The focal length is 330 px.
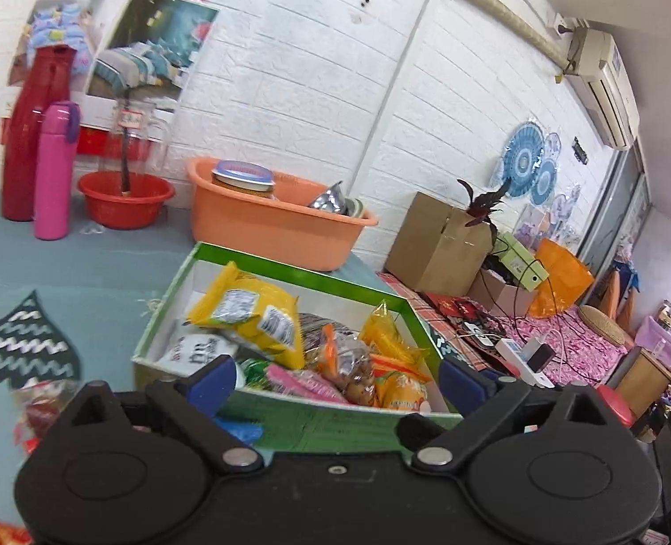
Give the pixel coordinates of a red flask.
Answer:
(30,134)

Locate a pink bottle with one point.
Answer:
(57, 169)

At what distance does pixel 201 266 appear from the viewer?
37.3cm

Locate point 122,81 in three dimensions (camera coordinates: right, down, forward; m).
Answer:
(-0.382, -0.346, 0.428)

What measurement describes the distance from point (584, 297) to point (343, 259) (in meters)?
2.585

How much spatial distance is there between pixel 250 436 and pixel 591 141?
190.0 centimetres

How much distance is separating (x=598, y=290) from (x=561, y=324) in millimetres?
1561

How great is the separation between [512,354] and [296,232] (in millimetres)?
584

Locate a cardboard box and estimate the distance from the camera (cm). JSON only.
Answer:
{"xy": [436, 240], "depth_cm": 83.2}

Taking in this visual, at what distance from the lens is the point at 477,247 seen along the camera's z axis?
35.05 inches

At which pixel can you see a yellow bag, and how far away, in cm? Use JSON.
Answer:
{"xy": [250, 316], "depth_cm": 27.5}

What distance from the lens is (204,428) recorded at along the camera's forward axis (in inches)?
2.62

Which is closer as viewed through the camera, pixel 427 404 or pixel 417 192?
pixel 427 404

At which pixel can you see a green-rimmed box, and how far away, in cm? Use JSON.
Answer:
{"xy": [281, 267], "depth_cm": 39.2}

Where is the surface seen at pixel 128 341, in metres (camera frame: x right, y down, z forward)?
(-0.204, 0.066, 0.274)

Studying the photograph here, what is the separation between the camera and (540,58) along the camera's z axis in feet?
2.716

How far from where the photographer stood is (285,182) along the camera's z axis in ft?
2.281

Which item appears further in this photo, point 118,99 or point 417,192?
point 417,192

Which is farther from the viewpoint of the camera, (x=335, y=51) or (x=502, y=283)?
(x=502, y=283)

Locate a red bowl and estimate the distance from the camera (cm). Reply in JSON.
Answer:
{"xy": [125, 202], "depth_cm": 41.4}

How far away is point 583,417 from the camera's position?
0.214 feet

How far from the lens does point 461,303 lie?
0.921 meters

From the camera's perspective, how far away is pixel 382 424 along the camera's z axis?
23.3cm
